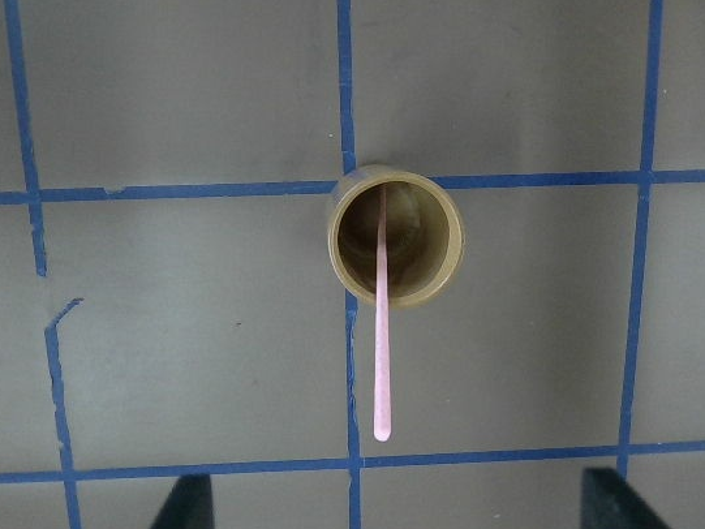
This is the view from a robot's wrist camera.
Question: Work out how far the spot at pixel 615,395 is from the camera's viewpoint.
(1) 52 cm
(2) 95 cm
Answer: 1

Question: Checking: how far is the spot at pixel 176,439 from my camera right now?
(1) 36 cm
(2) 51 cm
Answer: 2

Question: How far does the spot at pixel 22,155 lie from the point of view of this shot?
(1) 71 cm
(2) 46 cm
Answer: 2

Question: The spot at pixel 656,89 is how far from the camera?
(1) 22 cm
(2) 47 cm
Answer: 2

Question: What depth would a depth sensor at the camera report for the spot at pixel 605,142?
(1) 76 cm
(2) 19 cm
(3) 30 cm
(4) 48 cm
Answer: 4

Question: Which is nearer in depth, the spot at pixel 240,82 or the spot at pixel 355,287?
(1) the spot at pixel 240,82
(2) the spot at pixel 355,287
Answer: 2

